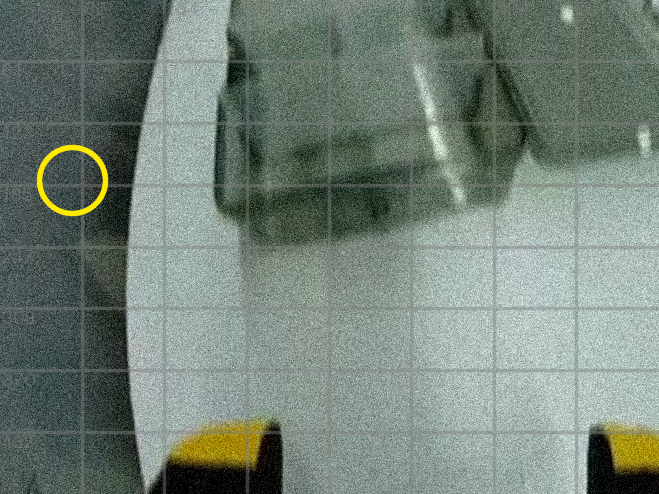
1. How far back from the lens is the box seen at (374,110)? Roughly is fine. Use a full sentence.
The z-distance from the camera to the box seen at (374,110) is 19 cm.
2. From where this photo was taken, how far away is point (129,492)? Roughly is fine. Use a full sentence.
Point (129,492) appears at a camera distance of 17 cm.
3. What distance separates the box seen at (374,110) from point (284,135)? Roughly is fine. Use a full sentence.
distance from the box seen at (374,110) to point (284,135) is roughly 4 cm
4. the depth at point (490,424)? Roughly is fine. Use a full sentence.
The depth at point (490,424) is 15 cm.
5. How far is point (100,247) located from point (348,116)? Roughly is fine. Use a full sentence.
Between point (100,247) and point (348,116), the distance is 16 cm.
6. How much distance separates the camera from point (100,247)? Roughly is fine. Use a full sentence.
The distance from the camera to point (100,247) is 23 cm.
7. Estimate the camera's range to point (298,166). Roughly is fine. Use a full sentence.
From where the picture was taken, point (298,166) is about 21 cm away.
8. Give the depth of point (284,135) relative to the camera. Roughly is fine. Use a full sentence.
The depth of point (284,135) is 20 cm.
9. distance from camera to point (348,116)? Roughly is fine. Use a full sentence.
The camera is separated from point (348,116) by 19 cm.
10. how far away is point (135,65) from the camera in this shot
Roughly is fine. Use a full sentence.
Point (135,65) appears at a camera distance of 29 cm.
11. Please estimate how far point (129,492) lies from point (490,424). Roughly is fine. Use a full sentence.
In the real scene, point (129,492) and point (490,424) are separated by 17 cm, point to point.
